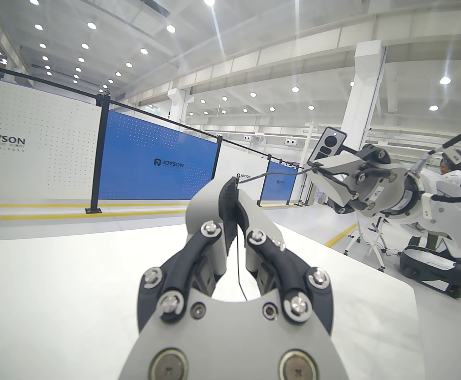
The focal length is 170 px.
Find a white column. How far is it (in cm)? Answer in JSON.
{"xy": [370, 54], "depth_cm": 265.9}
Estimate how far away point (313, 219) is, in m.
4.241
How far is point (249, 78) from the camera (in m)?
5.269
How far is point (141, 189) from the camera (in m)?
2.028
